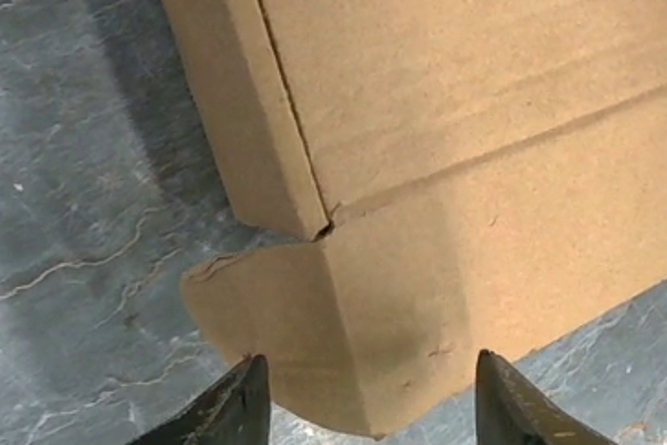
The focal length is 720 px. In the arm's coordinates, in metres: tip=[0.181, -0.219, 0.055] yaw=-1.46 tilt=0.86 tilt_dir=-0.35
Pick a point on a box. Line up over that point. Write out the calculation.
Box: pixel (513, 74)
Going straight down, the gripper lands at: (369, 377)
Offset right in the picture ≈ 0.030 m
Offset up in the picture ≈ 0.062 m
Picture right, in the arm's axes = (cos(yaw), sin(yaw)) = (cos(-1.46), sin(-1.46)) = (0.111, -0.994)
Picture up, in the arm's axes = (-sin(yaw), cos(yaw)) = (0.994, 0.111)
Move = offset right × picture right + offset up × picture up = 0.030 × (0.111, -0.994) + 0.062 × (0.994, 0.111) = (0.065, -0.023) m
Goal = tip + move = (0.181, -0.219) + (0.065, -0.023) = (0.246, -0.242) m
Length of the move = √(0.065² + (-0.023)²) = 0.069 m
Lined up already (within 0.02 m)? 0.069 ≥ 0.02, so no
